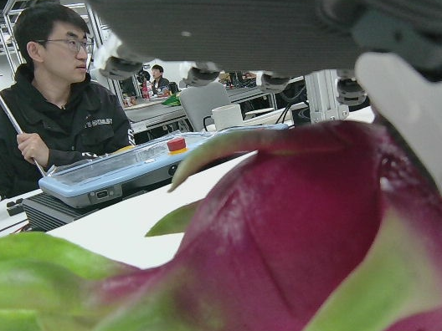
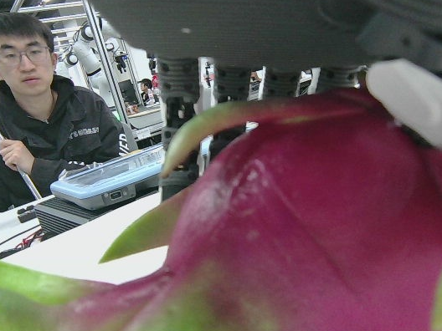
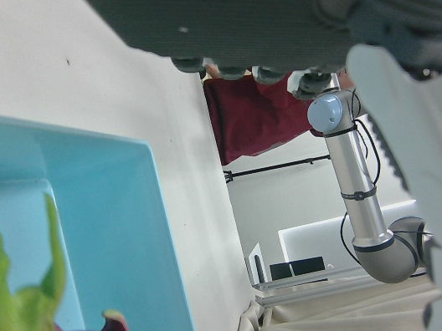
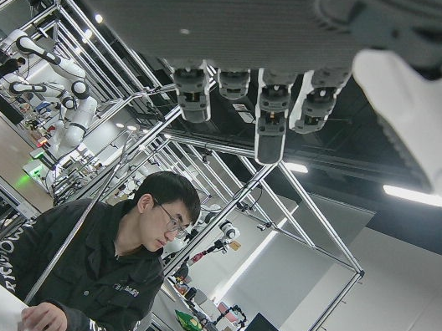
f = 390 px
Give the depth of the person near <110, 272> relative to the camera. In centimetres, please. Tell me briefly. The person near <110, 272> sits 123.8 cm from the camera.
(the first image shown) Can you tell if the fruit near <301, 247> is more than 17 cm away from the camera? no
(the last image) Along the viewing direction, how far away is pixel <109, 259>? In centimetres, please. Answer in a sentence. Relative to the camera, pixel <109, 259> sits at a depth of 124.9 cm.
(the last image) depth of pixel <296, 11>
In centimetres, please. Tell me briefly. The z-distance from the camera to pixel <296, 11> is 7.8 cm.
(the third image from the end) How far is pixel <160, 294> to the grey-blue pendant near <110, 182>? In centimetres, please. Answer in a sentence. A string stretched from pixel <160, 294> to the grey-blue pendant near <110, 182> would measure 48.0 cm.
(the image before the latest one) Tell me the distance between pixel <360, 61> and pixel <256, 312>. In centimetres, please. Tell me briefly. Straight-line distance, pixel <360, 61> to pixel <256, 312>: 104.9 cm.
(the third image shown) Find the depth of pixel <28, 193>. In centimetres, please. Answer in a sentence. Relative to the camera, pixel <28, 193> sits at a depth of 32.5 cm.
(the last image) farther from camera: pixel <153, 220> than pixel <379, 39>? yes
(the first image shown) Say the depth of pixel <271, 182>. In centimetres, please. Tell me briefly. In camera coordinates, pixel <271, 182> has a depth of 11.6 cm.
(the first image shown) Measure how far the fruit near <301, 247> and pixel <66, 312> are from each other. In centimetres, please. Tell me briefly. Straight-line distance, the fruit near <301, 247> to pixel <66, 312>: 8.2 cm.
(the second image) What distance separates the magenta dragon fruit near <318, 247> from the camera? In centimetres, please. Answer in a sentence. The camera depth at the magenta dragon fruit near <318, 247> is 8.0 cm.
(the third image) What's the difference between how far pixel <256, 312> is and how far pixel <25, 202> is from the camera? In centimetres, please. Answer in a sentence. Relative to the camera, pixel <256, 312> is deeper than pixel <25, 202> by 72.4 cm.
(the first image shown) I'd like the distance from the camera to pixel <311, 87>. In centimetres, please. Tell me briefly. The picture puts pixel <311, 87> at a depth of 62.7 cm.
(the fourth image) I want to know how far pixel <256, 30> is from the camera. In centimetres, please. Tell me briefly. Pixel <256, 30> lies at roughly 8.5 cm from the camera.
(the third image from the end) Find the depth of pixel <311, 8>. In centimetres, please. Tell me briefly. The camera is separated from pixel <311, 8> by 7.2 cm.
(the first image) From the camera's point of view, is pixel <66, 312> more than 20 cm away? no
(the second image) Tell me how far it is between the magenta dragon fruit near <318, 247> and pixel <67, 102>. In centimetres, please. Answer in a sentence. In the real scene, the magenta dragon fruit near <318, 247> and pixel <67, 102> are separated by 122.6 cm, point to point.
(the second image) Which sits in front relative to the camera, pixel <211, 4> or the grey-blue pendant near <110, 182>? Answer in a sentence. Of pixel <211, 4> and the grey-blue pendant near <110, 182>, the lower depth value goes to pixel <211, 4>.
